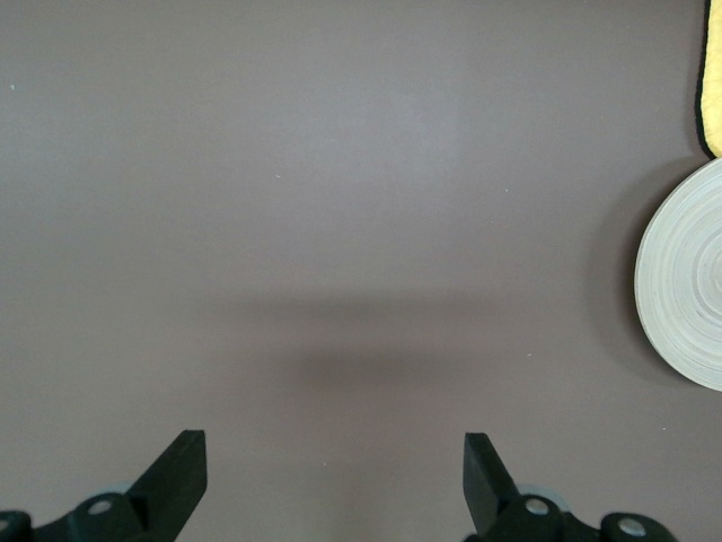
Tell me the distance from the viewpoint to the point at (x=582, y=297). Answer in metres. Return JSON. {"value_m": 0.551}
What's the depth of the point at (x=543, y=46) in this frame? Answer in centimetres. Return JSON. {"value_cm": 50.5}
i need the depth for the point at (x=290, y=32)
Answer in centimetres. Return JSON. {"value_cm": 51.0}
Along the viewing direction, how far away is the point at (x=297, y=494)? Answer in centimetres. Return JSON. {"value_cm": 60.5}
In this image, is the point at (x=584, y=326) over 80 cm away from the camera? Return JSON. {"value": false}
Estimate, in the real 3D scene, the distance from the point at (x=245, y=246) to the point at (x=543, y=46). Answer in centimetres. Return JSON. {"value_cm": 42.8}
